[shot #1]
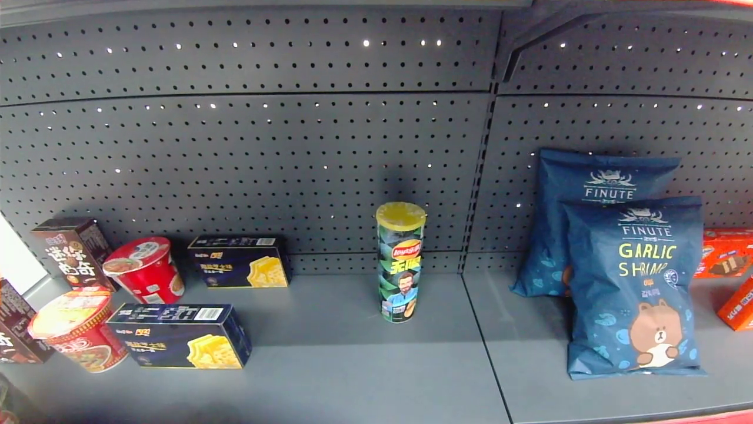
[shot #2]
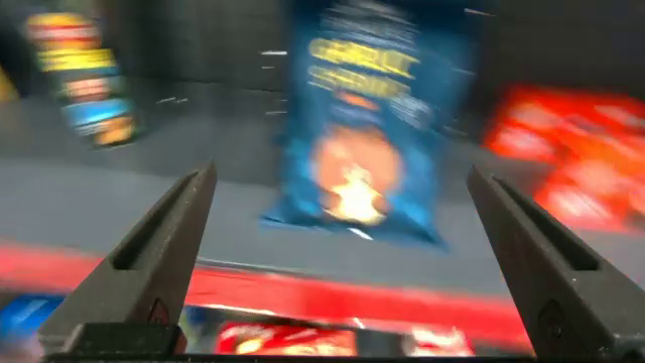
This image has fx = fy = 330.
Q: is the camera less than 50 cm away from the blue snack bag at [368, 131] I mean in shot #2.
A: yes
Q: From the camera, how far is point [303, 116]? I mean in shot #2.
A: approximately 33.6 cm
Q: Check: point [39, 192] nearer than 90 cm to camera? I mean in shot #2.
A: yes
